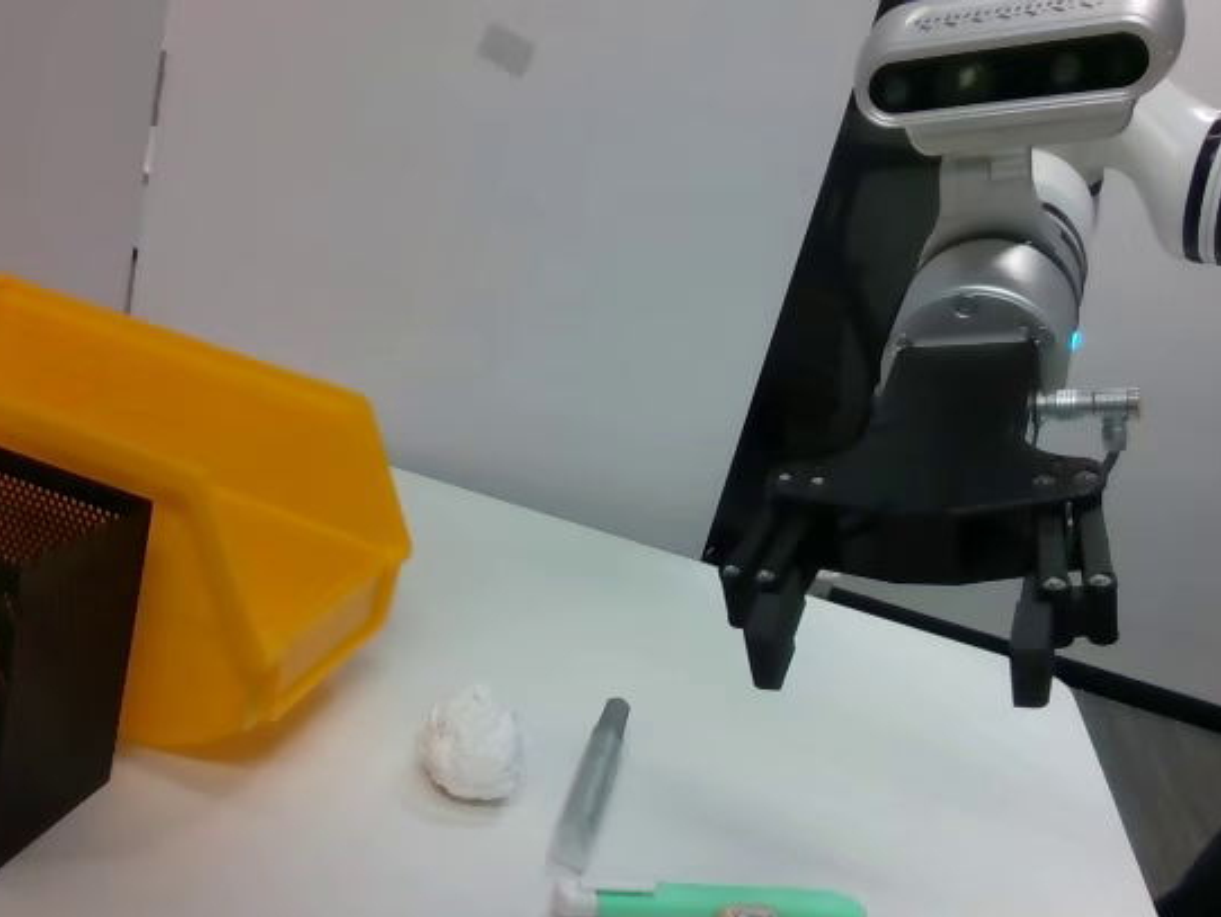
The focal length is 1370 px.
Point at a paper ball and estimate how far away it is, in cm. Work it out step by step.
Position in the image: (474, 746)
Edge pixels: (470, 688), (470, 803)
Apparent size = 803 - 688 = 115 px
Physical size ~ 4.5 cm
Depth = focal length * physical size / apparent size = 1370 * 4.5 / 115 = 53.6 cm
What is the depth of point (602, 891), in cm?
47.7
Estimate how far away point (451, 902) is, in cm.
47.3
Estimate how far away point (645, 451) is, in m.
0.881
